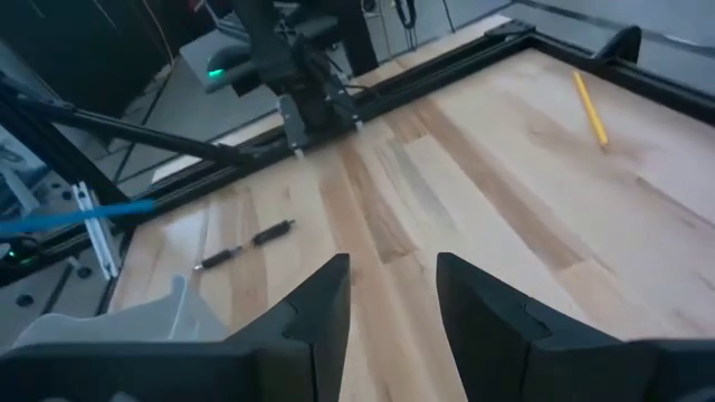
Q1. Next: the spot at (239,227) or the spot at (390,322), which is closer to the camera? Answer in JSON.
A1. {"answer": "spot at (390,322)"}

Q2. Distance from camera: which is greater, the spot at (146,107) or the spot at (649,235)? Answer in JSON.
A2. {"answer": "spot at (146,107)"}

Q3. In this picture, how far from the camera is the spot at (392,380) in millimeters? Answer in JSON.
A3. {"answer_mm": 291}

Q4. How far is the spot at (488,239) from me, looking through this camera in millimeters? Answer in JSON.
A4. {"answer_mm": 355}

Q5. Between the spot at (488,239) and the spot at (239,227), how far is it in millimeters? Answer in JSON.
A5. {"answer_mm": 331}

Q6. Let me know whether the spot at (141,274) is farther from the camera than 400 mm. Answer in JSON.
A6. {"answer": true}

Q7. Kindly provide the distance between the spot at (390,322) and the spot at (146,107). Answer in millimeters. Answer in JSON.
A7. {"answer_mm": 4500}

